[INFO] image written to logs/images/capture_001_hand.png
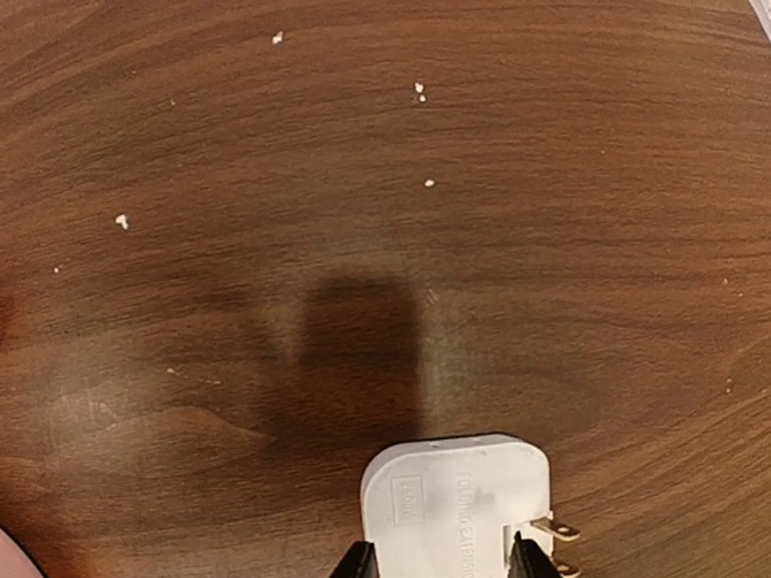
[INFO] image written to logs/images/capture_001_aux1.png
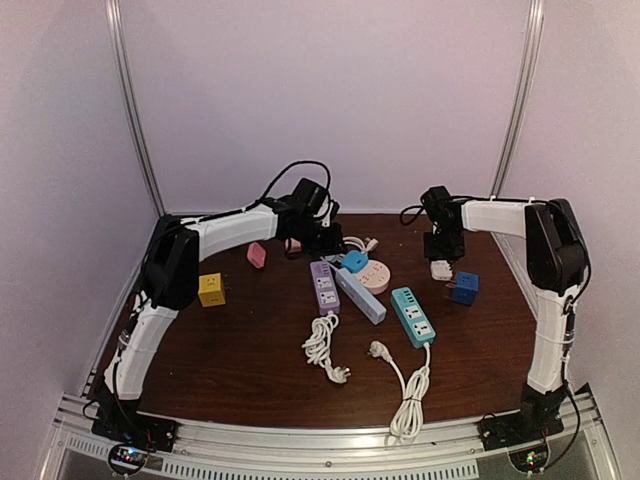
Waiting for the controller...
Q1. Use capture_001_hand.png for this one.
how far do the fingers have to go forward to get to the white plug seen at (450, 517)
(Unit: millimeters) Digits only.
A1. 24

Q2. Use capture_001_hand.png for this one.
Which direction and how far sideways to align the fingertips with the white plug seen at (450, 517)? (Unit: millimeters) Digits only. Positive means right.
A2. 2

